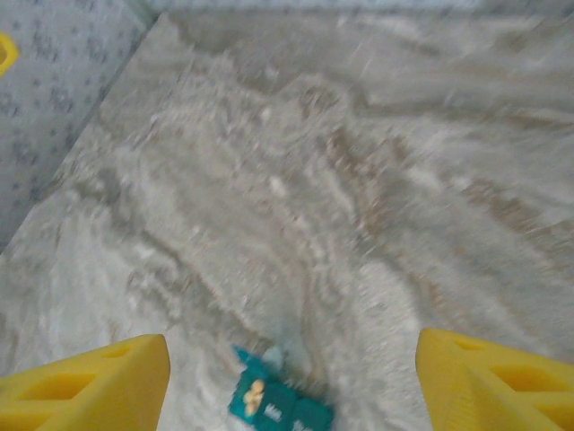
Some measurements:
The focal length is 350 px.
Comparing how far the spot at [186, 254] and the containers at [285, 409] are from the camera, the farther is the spot at [186, 254].
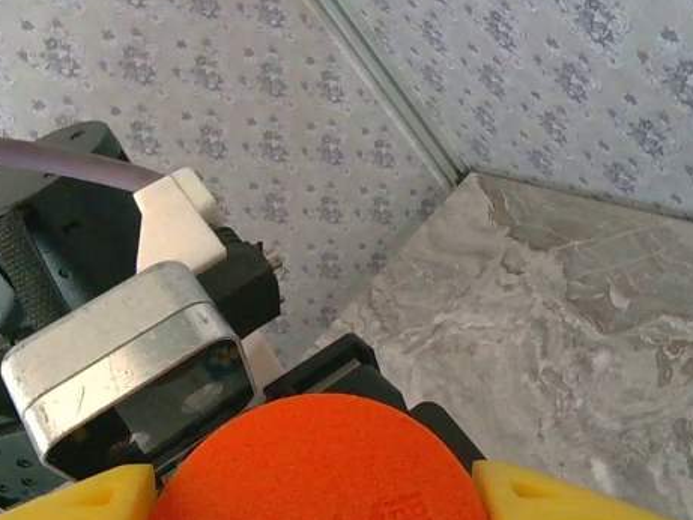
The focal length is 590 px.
Comparing how far the spot at [316, 0] and the round orange cap at [317, 514] are from the camera, the farther is the spot at [316, 0].
